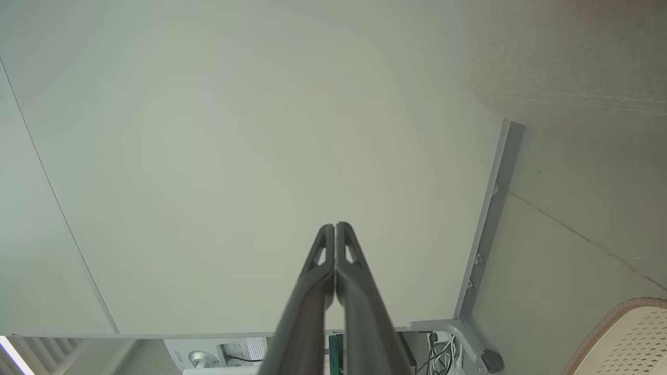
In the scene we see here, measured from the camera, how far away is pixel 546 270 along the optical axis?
1.969 feet

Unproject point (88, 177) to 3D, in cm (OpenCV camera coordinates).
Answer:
(-61.2, -8.0, 61.7)

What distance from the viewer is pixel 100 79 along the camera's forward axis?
53.9 centimetres

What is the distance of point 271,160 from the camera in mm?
645

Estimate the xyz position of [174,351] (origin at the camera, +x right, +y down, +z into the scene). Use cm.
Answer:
(-73.2, 65.2, 114.7)

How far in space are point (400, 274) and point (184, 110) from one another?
0.744 meters

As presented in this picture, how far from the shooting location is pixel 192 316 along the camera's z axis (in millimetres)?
828

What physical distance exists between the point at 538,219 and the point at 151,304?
113.2 centimetres

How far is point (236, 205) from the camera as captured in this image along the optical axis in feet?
2.254

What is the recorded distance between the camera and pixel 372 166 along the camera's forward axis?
667 millimetres

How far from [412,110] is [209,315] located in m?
0.866

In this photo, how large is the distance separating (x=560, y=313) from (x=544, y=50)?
627mm

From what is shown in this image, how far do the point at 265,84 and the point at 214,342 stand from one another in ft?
3.741

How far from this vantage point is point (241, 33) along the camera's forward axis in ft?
1.753

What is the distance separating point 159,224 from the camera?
0.686 m

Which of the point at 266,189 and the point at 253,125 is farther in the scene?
the point at 266,189

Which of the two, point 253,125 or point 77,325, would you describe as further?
point 77,325

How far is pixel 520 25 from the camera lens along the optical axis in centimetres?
21.1

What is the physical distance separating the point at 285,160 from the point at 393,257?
0.431 metres

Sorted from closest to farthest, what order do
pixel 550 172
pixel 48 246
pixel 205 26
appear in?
pixel 205 26 < pixel 550 172 < pixel 48 246

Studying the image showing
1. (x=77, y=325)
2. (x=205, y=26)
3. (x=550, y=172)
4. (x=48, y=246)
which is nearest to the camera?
(x=205, y=26)

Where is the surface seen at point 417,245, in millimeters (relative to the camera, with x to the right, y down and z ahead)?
(250, 110, 770)

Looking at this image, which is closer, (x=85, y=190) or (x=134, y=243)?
(x=85, y=190)
